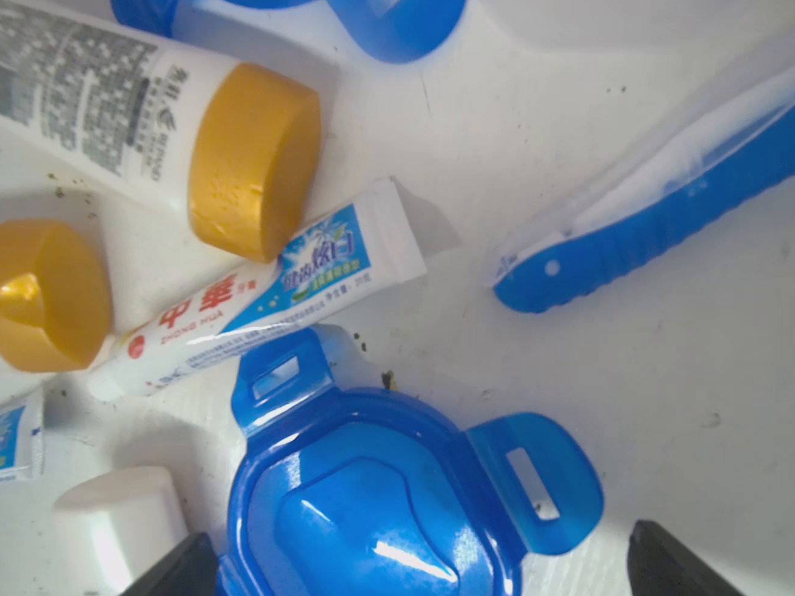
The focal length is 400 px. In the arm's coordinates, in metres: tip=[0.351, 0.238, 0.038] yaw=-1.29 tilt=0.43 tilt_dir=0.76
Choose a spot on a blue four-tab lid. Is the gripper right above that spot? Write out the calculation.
Blue four-tab lid: pixel (368, 531)
Where the gripper would land: (409, 518)
Error right in the picture ≈ -0.011 m
Error up in the picture ≈ -0.004 m
Picture right, in the arm's axes = (cos(yaw), sin(yaw)) = (cos(-1.29), sin(-1.29)) = (0.277, -0.961)
Picture up, in the arm's axes = (-sin(yaw), cos(yaw)) = (0.961, 0.277)
Move = error right × picture right + error up × picture up = -0.011 × (0.277, -0.961) + (-0.004) × (0.961, 0.277) = (-0.007, 0.009) m
Goal = tip + move = (0.351, 0.238) + (-0.007, 0.009) = (0.344, 0.247) m
Distance to move = √((-0.007)² + 0.009²) = 0.011 m
Lined up (within 0.02 m)? 0.011 < 0.02, so yes
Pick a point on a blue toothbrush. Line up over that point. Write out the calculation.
Blue toothbrush: pixel (729, 191)
Where the gripper would land: (409, 518)
Error right in the picture ≈ 0.067 m
Error up in the picture ≈ 0.076 m
Picture right, in the arm's axes = (cos(yaw), sin(yaw)) = (cos(-1.29), sin(-1.29)) = (0.277, -0.961)
Picture up, in the arm's axes = (-sin(yaw), cos(yaw)) = (0.961, 0.277)
Move = error right × picture right + error up × picture up = 0.067 × (0.277, -0.961) + 0.076 × (0.961, 0.277) = (0.092, -0.043) m
Goal = tip + move = (0.351, 0.238) + (0.092, -0.043) = (0.443, 0.195) m
Distance to move = √(0.092² + (-0.043)²) = 0.102 m
Lined up before moving (within 0.02 m)? 0.102 ≥ 0.02, so no
